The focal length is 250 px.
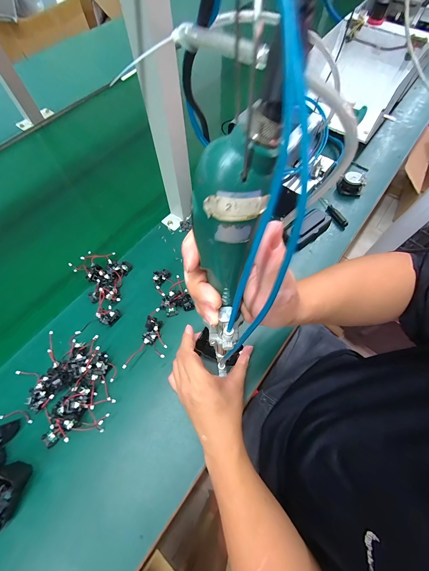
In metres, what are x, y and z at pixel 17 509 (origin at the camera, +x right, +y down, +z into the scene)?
(-0.264, 0.300, 0.329)

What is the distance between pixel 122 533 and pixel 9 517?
15.0 centimetres

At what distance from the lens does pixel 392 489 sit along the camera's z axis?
24.8cm

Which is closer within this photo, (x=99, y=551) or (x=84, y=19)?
(x=99, y=551)

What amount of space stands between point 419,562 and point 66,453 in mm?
413

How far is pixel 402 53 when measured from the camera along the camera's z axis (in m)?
0.572

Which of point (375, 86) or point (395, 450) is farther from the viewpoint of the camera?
point (375, 86)

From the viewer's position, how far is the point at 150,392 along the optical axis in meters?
0.394

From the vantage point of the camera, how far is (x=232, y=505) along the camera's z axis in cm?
29.1

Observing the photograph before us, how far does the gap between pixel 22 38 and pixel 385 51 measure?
1364 mm

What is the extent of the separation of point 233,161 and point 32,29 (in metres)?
1.560

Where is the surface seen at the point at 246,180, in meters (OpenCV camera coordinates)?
(0.016, -0.053, 0.123)

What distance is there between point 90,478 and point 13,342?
26.4cm

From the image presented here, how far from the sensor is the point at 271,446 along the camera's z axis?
16.72 inches

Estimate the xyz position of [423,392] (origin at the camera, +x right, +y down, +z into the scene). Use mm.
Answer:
(229, 117, 269)

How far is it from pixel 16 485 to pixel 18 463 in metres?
0.026

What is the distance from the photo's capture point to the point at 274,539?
0.930 feet

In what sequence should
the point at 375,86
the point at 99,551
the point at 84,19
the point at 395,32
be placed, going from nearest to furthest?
1. the point at 99,551
2. the point at 395,32
3. the point at 375,86
4. the point at 84,19

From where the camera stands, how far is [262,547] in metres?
0.275

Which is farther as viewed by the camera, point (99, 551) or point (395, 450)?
point (99, 551)

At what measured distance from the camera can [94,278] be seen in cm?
45.2

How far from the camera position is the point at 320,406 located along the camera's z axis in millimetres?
390

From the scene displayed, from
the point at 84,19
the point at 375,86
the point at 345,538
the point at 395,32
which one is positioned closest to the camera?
the point at 345,538
